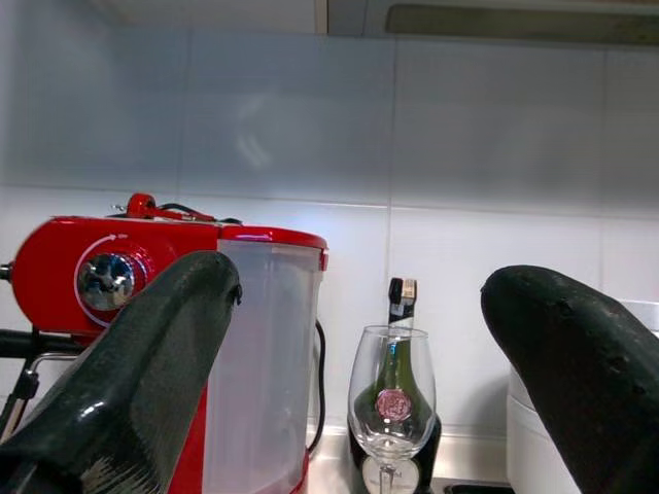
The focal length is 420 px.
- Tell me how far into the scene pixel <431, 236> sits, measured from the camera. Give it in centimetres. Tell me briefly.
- From the lens, pixel <431, 236> is about 54.7 centimetres away.
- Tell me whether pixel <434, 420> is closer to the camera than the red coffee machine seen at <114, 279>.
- No
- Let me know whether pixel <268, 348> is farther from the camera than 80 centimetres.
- No
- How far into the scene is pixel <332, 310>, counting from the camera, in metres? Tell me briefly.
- Pixel <332, 310> appears at a camera distance of 0.538 metres.
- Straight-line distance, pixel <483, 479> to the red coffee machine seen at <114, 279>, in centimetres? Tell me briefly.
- Pixel <483, 479> and the red coffee machine seen at <114, 279> are 45.5 centimetres apart.
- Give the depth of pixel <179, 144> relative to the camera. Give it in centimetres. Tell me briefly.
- Pixel <179, 144> has a depth from the camera of 56.1 centimetres.
